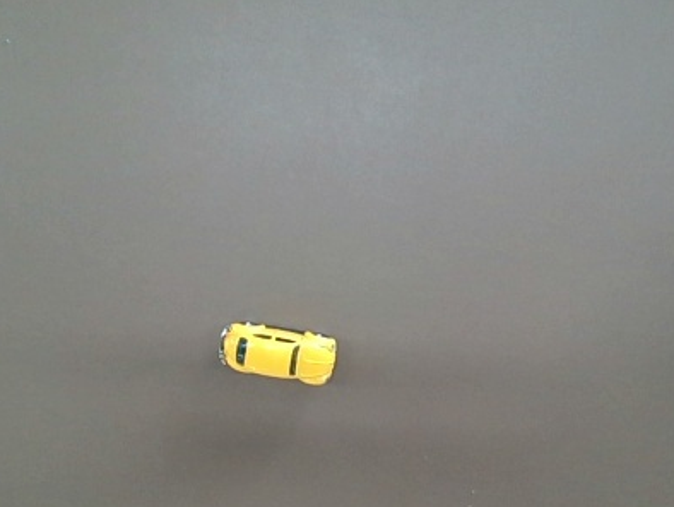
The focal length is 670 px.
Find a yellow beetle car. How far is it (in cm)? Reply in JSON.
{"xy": [252, 346], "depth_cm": 61.1}
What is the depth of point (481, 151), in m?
0.61
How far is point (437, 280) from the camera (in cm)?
63.5
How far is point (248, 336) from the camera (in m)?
0.62
